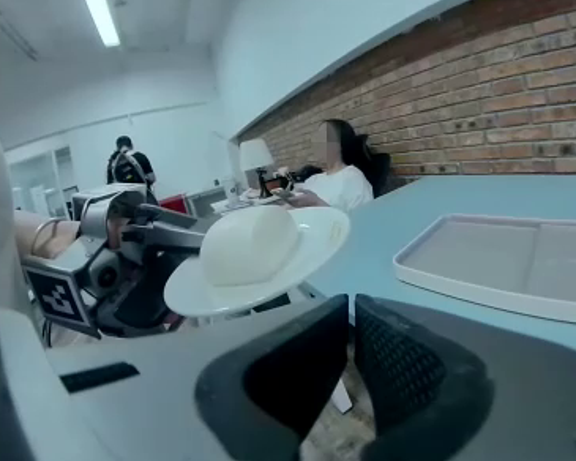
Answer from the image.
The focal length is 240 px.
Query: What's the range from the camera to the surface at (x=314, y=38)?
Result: 110.5 centimeters
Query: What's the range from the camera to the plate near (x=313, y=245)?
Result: 19.3 centimeters
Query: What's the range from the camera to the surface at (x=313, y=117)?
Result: 163.8 centimeters
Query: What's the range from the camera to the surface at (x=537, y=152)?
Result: 48.5 centimeters
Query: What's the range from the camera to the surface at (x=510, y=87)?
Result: 47.5 centimeters
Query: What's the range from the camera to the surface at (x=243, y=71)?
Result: 226.0 centimeters
